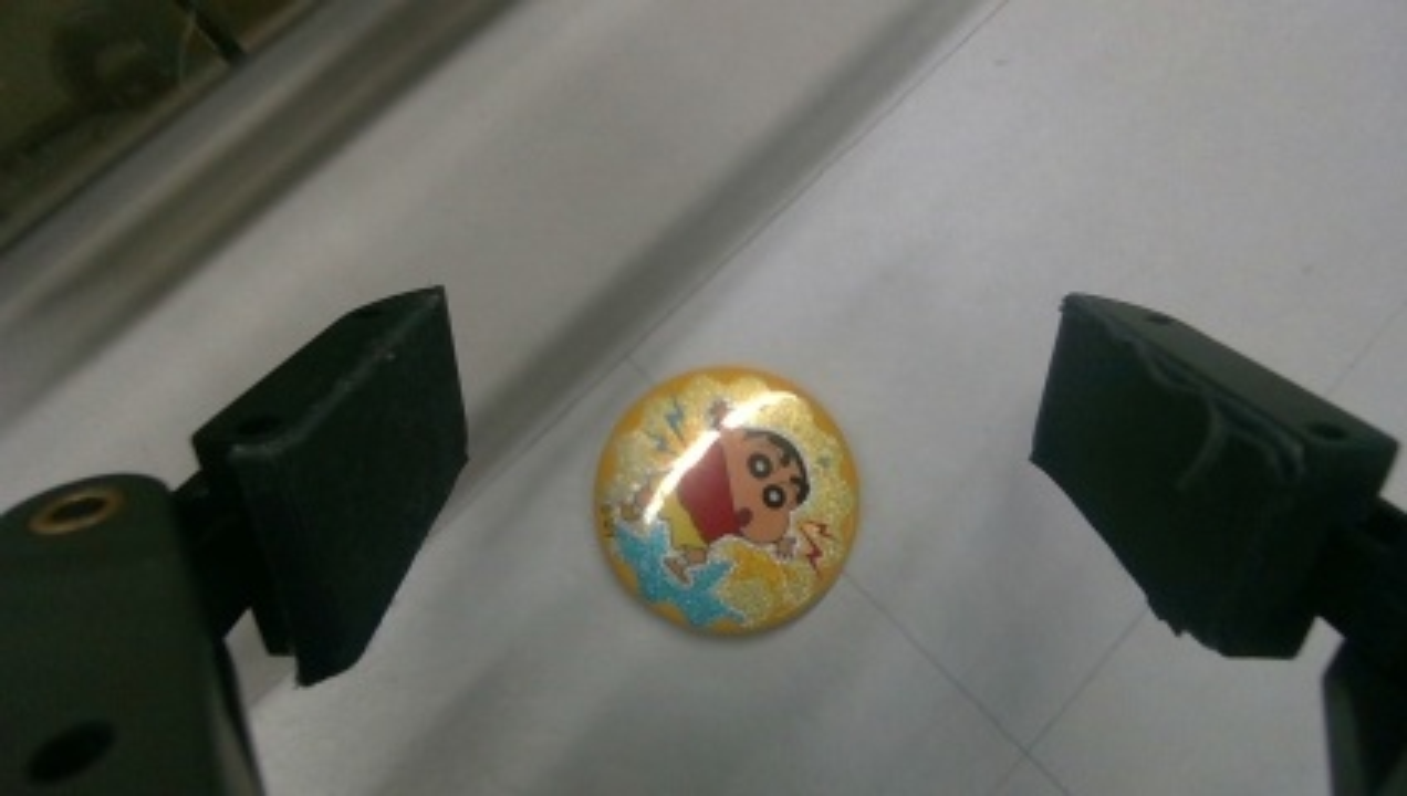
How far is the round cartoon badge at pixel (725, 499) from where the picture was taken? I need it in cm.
11.8 cm
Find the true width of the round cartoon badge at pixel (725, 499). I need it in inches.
1.7 in
